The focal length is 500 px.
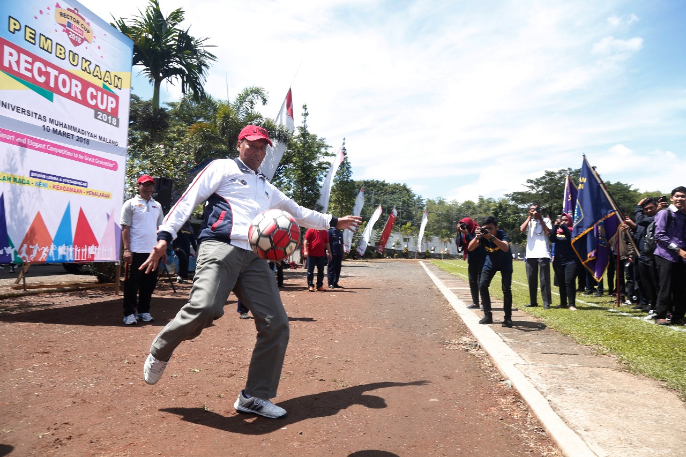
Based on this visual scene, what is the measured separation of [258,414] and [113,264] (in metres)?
10.5

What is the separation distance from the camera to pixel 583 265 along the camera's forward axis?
11.0 meters

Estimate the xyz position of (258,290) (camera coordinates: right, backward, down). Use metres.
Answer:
(-0.64, -3.77, 0.47)

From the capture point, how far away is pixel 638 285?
980cm

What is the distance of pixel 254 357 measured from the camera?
3.75 m

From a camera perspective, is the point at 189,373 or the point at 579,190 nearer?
the point at 189,373

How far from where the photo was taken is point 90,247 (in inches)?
352

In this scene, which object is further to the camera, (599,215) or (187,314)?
(599,215)

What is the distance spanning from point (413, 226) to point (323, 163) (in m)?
46.7

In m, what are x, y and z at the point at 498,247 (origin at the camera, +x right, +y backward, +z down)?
(2.39, -7.70, 0.30)

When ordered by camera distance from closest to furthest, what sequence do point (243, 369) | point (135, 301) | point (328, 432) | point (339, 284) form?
point (328, 432) < point (243, 369) < point (135, 301) < point (339, 284)

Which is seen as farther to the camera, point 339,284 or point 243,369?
point 339,284

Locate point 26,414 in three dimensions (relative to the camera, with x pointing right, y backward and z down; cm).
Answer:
(-223, -354, 131)

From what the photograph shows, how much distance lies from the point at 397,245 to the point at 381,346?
197 ft

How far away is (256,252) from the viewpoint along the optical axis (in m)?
3.59

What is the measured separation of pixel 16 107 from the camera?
7.38 metres

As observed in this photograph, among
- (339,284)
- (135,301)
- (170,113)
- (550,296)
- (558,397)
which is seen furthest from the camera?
(170,113)

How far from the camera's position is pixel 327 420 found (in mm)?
3656

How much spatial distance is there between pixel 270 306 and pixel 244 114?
23.1m

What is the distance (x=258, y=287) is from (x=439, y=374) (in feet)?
7.53

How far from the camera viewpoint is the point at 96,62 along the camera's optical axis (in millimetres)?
8977

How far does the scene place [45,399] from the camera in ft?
12.7

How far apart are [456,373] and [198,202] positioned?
3.11 m
